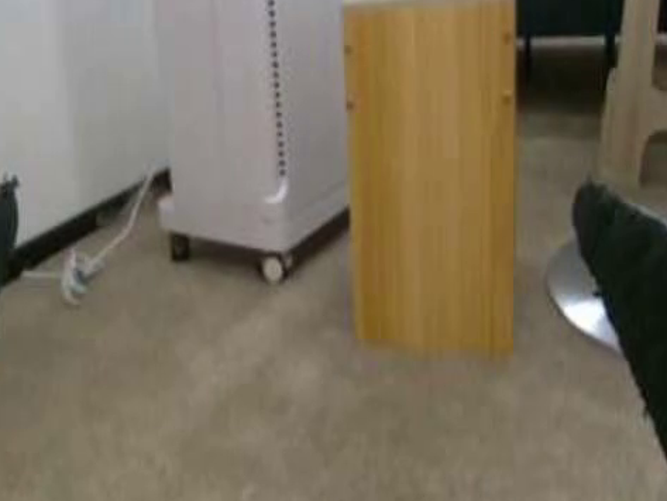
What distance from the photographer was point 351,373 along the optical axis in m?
1.052

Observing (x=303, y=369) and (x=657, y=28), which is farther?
(x=657, y=28)

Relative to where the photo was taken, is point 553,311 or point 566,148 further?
point 566,148

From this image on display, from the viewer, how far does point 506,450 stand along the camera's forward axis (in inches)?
34.83

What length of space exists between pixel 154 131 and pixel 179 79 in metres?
0.515

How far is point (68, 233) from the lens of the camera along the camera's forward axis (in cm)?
155.8

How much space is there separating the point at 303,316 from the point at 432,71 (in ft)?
1.329

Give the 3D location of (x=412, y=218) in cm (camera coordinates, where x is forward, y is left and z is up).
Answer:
(104.4, -11.4, 3.9)

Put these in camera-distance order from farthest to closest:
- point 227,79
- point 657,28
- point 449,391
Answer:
point 657,28
point 227,79
point 449,391

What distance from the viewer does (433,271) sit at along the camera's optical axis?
3.465 ft

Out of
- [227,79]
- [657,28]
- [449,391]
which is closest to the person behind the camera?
[449,391]

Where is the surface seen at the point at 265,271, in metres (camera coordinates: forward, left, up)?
(1.328, 0.135, -0.028)

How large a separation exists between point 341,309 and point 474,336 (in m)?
0.251

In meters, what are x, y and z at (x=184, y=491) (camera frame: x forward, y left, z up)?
(0.843, 0.188, -0.224)

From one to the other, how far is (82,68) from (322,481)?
1064 mm

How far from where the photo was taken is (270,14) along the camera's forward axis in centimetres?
118.9

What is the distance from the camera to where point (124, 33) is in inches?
65.60

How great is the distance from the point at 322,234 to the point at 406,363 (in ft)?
1.604

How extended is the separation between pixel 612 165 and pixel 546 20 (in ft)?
2.077

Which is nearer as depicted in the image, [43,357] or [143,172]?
[43,357]

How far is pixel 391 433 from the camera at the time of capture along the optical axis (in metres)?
0.925

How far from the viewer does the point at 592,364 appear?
40.83 inches

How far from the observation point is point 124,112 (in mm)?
1687
